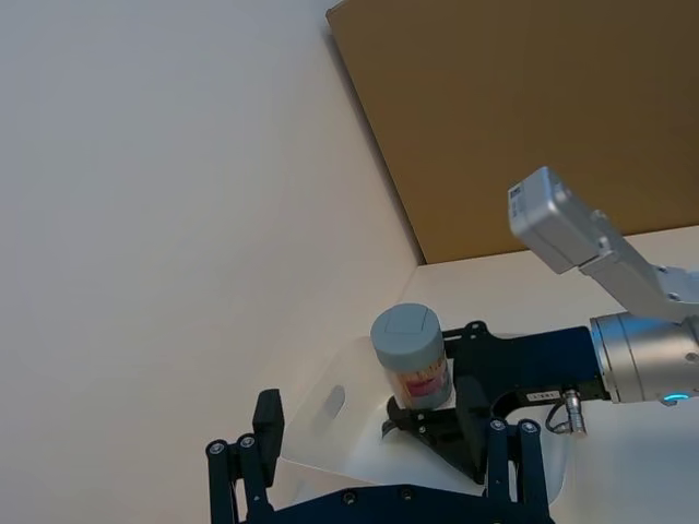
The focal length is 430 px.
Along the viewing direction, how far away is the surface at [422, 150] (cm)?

It's about 78.7 cm away.

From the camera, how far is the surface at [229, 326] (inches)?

Somewhere near 20.0 in.

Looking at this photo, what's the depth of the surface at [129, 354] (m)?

0.407 m.

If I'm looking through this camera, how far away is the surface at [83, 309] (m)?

Around 0.380 m.

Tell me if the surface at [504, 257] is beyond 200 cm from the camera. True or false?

False.

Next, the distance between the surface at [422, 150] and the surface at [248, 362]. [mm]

~490 mm

